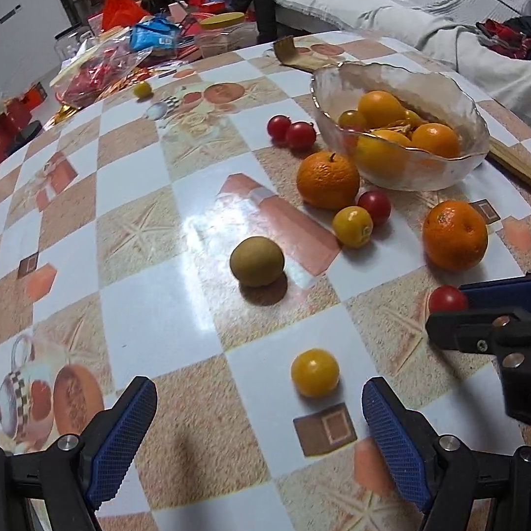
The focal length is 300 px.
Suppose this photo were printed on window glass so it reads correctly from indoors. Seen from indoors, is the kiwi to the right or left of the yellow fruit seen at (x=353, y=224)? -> Left.
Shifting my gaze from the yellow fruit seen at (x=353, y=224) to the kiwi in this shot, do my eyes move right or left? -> Left.
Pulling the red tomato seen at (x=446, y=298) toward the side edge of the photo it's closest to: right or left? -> Right.
